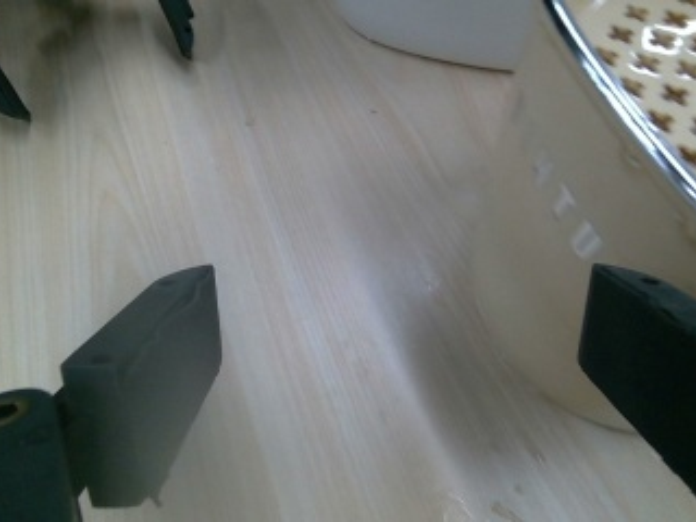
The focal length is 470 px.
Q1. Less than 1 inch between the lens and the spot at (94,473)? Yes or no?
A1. No

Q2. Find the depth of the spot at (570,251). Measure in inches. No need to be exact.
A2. 5 inches

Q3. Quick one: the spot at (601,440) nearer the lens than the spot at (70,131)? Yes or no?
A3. Yes

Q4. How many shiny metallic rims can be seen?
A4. There is one shiny metallic rim.

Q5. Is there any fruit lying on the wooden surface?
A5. No, there isn't any fruit on the wooden surface.

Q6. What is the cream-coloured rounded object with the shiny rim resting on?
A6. It is resting on a pale surface with a wood-grain look.

